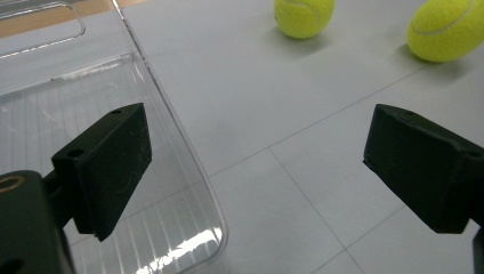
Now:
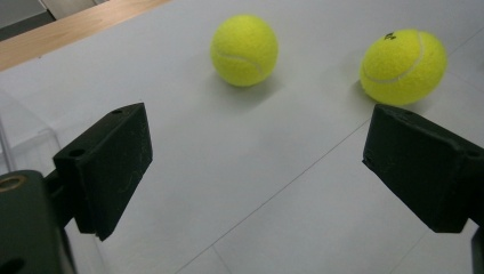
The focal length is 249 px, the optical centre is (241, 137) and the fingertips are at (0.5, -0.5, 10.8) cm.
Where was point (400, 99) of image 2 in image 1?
[446, 51]
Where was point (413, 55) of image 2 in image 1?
[464, 6]
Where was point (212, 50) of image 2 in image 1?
[279, 0]
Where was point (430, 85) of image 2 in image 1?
[478, 35]
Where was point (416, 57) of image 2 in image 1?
[466, 8]
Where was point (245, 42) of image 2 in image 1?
out of view
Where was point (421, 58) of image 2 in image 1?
[471, 9]
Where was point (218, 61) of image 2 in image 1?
[282, 7]
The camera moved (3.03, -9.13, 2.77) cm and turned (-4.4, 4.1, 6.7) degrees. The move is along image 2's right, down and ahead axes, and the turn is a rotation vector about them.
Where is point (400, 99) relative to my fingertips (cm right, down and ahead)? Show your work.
Match in image 1: (446, 51)
Lens distortion: small
Corrected for the turn = (446, 51) rotated by (4.4, -4.1, -6.7) degrees = (412, 12)
Shift in y = 12 - 99 = -87 px
Pixels from centre = 12 - 137 = -125 px
Depth = (focal length · move down - pixels from centre · move ahead) / shift = (249 · (-9.13) - (-125) · 2.77) / (-87) = (-2273.37 - (-346.25)) / (-87) = -1927.12 / (-87) = 22.2 cm
Right of the camera = (x - centre x) · depth / focal length = (400 - 241) · 22.2 / 249 = 14.2 cm
Down from the camera = (y - centre y) · depth / focal length = (99 - 137) · 22.2 / 249 = -3.4 cm
Offset = (right, down, depth) - fingertips = (14.2, -3.4, 22.2) - (0.5, -0.5, 10.8) = (13.7, -2.9, 11.4) cm
Between the fingers? no
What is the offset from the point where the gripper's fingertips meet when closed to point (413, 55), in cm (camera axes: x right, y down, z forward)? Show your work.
Match in image 1: (464, 6)
Lens distortion: small
Corrected for the turn = (464, 6) rotated by (4.4, -4.1, -6.7) degrees = (426, -35)
Shift in y = -35 - 55 = -90 px
Pixels from centre = -35 - 137 = -172 px
Depth = (focal length · move down - pixels from centre · move ahead) / shift = (249 · (-9.13) - (-172) · 2.77) / (-90) = (-2273.37 - (-476.44)) / (-90) = -1796.93 / (-90) = 20.0 cm
Right of the camera ≈ 14.0 cm
Down from the camera ≈ -6.6 cm
Offset = (right, down, depth) - fingertips = (14.0, -6.6, 20.0) - (0.5, -0.5, 10.8) = (13.5, -6.1, 9.2) cm
Between the fingers? no
